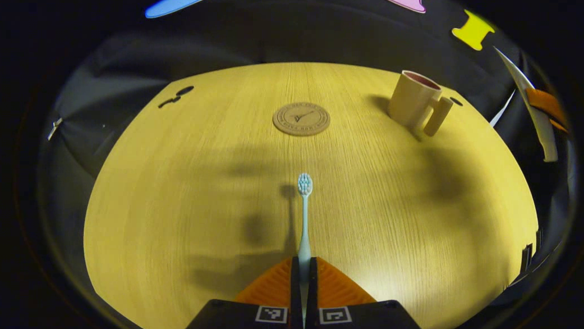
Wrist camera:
Input: how much further back is the wooden desktop at 183,211 compared to the toothbrush at 304,223
Output: I'd say 3.5 cm.
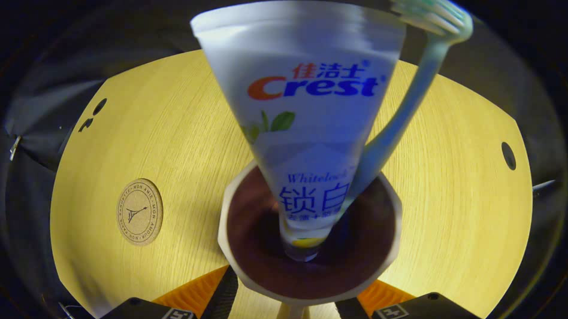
Input: how much further back is point 181,134 compared to point 395,281
Output: I'd say 8.7 cm.
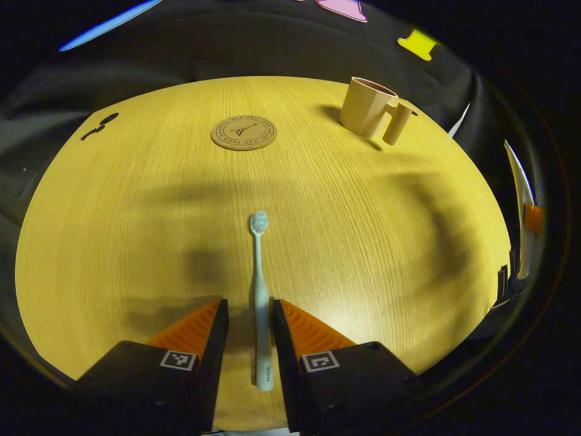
Input: how much further back is point 342,122 compared to the round cork coaster at 244,132
Output: I'd say 4.6 cm.
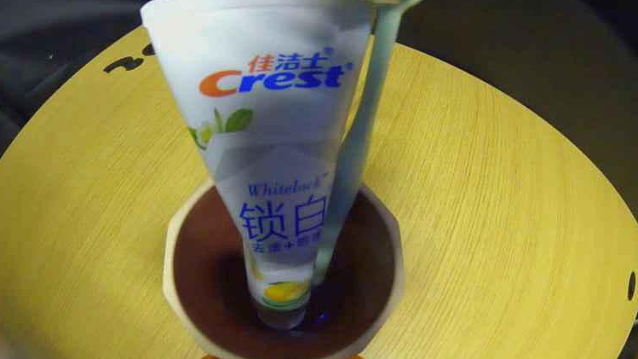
Input: how much further back is point 127,130 compared to point 84,234
Output: I'd say 5.4 cm.
